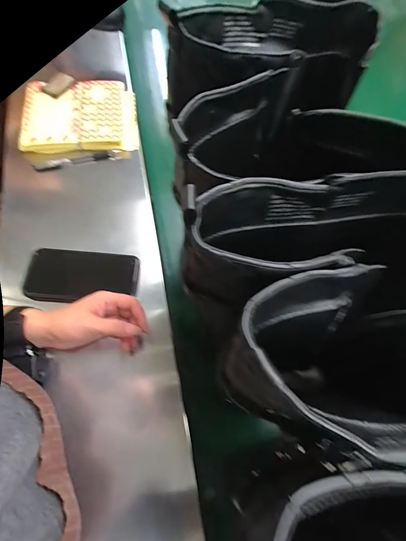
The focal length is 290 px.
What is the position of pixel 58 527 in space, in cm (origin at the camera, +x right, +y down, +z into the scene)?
(-11.9, 21.2, 23.9)

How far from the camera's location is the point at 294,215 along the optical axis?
18.9 cm

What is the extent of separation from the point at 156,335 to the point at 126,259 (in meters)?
0.303

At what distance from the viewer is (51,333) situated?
356mm

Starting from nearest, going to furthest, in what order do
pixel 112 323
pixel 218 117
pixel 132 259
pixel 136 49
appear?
pixel 218 117
pixel 112 323
pixel 132 259
pixel 136 49

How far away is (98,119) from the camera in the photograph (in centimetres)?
53.2

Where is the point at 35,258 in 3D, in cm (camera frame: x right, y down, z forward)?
(-26.1, -1.9, 45.2)

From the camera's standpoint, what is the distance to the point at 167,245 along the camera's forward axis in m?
0.520

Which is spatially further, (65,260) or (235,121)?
(65,260)

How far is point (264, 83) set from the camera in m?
0.197

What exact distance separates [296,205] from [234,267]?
0.065 meters

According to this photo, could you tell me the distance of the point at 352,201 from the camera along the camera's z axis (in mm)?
186

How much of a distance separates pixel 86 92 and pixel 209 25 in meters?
0.394

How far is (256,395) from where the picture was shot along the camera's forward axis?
165mm

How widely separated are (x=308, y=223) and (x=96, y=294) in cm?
28.6

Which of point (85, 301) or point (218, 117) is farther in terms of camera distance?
point (85, 301)

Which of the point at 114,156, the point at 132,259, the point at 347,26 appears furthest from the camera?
the point at 114,156

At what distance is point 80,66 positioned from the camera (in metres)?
0.698

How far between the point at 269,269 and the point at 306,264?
19mm

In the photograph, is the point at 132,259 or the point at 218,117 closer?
the point at 218,117

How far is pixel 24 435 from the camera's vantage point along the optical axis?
0.263 m

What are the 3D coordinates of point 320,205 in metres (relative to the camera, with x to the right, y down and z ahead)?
(0.074, -0.041, 0.183)
